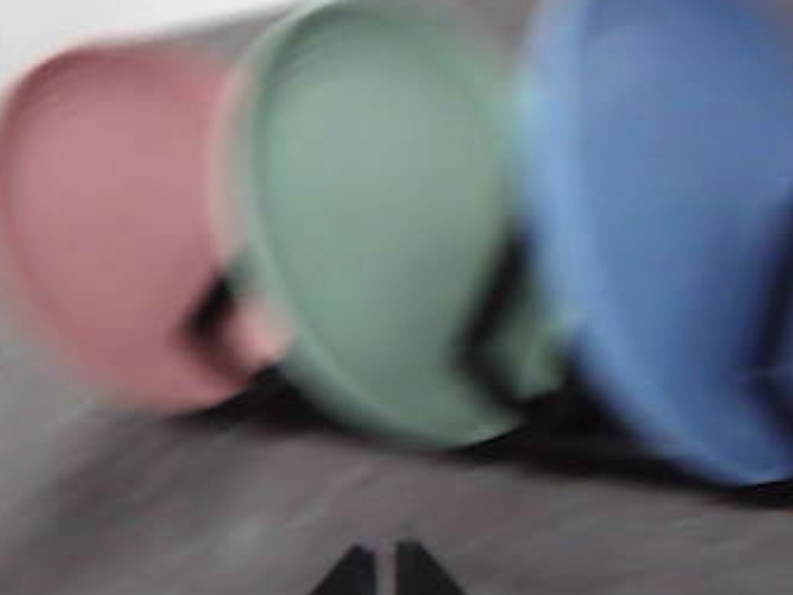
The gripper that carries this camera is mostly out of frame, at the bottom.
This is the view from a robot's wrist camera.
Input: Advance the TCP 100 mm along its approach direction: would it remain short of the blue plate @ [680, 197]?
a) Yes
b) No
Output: a
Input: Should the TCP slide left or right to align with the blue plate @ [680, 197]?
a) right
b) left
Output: a
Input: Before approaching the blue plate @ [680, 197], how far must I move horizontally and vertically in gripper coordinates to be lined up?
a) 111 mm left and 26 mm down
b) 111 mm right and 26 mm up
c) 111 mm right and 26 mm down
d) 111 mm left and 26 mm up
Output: c
